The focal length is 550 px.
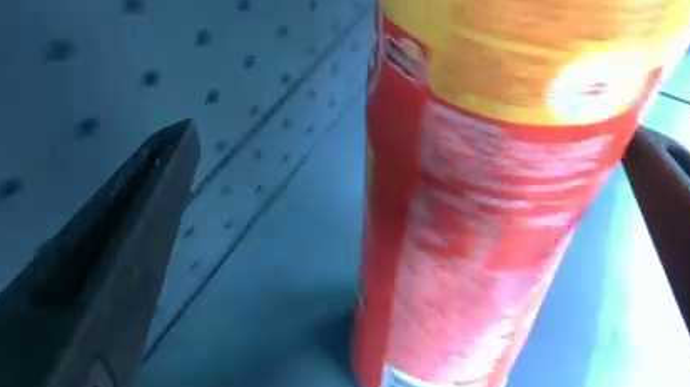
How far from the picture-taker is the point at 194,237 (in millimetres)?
225

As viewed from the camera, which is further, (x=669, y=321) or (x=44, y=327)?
(x=669, y=321)

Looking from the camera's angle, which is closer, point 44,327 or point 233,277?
point 44,327

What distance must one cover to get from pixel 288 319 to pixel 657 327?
0.559 ft

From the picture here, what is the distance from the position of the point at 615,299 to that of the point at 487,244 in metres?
0.173

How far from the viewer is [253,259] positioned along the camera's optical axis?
0.235m

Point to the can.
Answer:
(503, 199)

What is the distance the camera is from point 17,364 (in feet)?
0.222

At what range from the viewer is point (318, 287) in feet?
0.761

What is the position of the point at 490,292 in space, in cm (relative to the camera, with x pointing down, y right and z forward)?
(2.3, 3.4, 12.5)

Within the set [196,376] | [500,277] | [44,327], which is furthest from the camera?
[196,376]

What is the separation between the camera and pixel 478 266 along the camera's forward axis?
4.63 inches

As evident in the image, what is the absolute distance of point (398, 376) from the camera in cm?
16.2

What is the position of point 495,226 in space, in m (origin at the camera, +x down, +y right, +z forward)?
(0.006, 0.030, 0.108)

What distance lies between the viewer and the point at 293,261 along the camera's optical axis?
0.781ft

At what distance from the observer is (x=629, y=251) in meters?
0.271

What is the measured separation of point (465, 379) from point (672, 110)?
0.289 m

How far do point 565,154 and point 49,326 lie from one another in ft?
0.278
